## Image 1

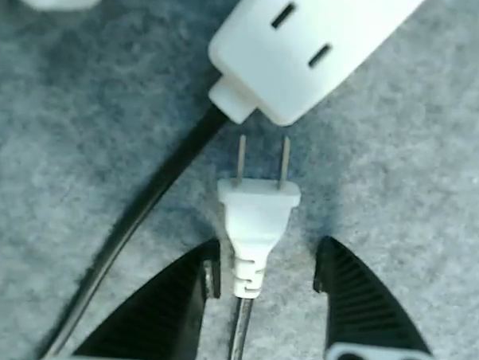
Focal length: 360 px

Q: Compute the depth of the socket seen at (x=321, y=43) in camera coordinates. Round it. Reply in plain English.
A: The socket seen at (x=321, y=43) sits about 9 cm away.
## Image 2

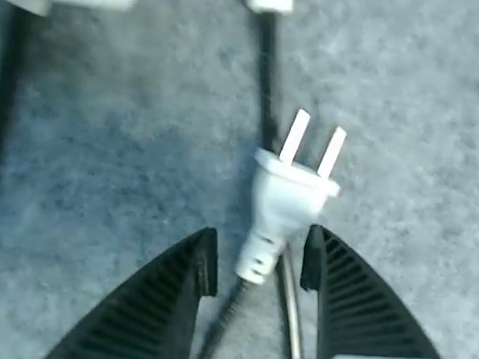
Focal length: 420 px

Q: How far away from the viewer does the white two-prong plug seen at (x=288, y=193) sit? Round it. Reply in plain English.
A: 13 cm, roughly.
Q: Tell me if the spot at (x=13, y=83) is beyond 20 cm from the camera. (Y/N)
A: N
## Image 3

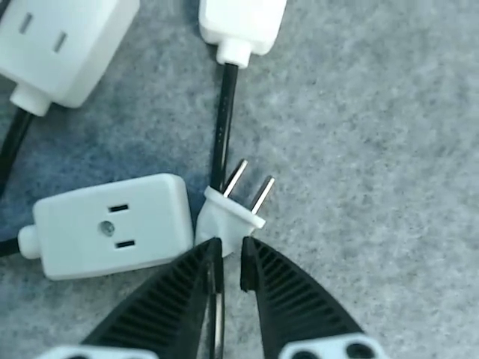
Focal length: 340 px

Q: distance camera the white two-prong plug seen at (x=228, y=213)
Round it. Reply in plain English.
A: Somewhere near 14 cm.
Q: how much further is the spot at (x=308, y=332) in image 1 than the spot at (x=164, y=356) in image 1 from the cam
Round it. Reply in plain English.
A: Close to 6 cm.
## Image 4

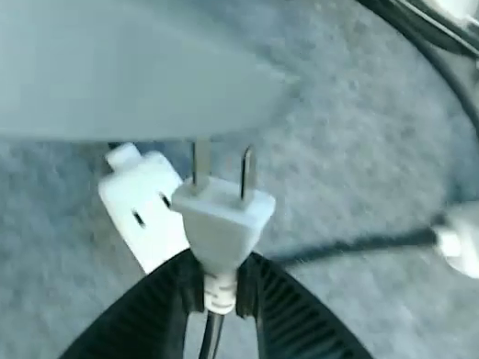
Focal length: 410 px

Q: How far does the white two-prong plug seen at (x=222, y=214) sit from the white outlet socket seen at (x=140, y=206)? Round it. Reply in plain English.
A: roughly 7 cm
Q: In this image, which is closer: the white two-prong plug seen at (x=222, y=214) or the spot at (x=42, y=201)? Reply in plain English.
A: Going with the white two-prong plug seen at (x=222, y=214).
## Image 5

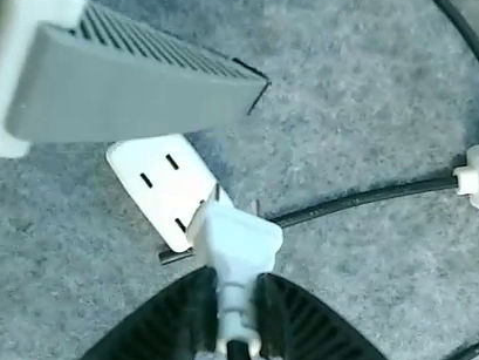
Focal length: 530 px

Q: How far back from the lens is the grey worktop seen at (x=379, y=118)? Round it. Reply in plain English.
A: Estimated at 23 cm.
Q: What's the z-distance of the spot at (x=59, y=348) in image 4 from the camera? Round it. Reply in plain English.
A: 17 cm from the camera.
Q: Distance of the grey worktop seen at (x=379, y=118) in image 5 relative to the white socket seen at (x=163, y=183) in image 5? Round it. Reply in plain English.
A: They're about 10 cm apart.
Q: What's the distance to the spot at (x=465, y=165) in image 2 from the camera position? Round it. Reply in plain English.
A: Its depth is about 13 cm.
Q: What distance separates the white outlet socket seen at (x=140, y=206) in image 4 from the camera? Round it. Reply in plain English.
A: It's about 16 cm away.
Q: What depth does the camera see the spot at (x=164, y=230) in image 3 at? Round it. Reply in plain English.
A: It's about 14 cm away.
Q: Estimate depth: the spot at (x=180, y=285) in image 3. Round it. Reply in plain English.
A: That's 10 cm.
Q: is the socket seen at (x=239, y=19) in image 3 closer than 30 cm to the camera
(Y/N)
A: Y
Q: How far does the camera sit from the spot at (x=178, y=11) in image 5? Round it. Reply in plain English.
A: About 22 cm.
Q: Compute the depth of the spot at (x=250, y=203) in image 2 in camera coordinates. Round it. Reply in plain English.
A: It's roughly 14 cm from the lens.
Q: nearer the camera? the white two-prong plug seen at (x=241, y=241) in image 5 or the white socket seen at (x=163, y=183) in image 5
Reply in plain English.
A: The white two-prong plug is closer.
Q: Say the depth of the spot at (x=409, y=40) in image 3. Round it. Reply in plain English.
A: 15 cm.
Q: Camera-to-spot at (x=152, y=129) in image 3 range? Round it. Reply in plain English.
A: Estimated at 15 cm.
